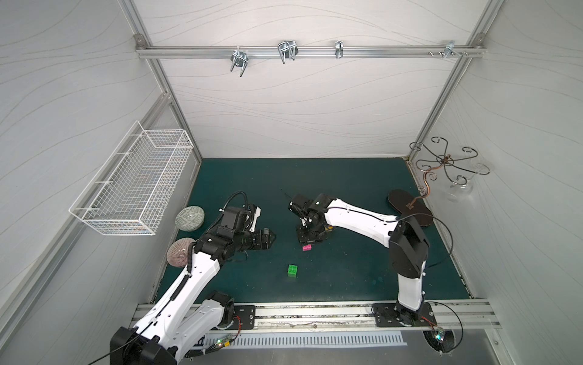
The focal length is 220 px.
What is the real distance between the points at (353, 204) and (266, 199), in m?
0.268
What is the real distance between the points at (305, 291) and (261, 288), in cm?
16.1
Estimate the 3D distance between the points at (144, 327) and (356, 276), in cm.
67.3
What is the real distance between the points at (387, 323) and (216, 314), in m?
0.551
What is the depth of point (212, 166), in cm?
121.5
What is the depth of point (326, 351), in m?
0.695
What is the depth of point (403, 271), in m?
0.505
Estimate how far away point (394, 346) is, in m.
0.703
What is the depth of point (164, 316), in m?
0.420
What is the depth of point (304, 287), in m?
0.815
